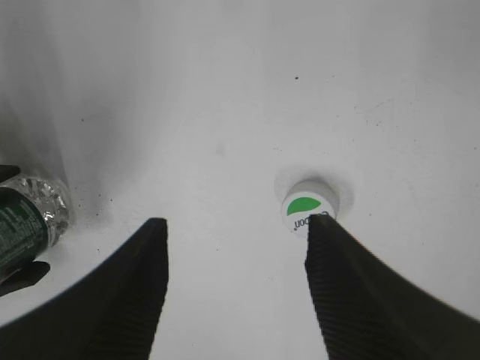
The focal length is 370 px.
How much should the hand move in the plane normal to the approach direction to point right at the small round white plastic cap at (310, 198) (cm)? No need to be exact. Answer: right 4 cm, down 2 cm
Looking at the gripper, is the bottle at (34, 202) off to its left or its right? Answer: left
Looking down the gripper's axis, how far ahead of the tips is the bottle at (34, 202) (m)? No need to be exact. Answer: approx. 0.14 m
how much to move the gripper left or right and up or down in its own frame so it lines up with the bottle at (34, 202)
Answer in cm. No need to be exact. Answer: left 14 cm, down 6 cm
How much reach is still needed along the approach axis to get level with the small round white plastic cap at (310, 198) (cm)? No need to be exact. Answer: approx. 7 cm
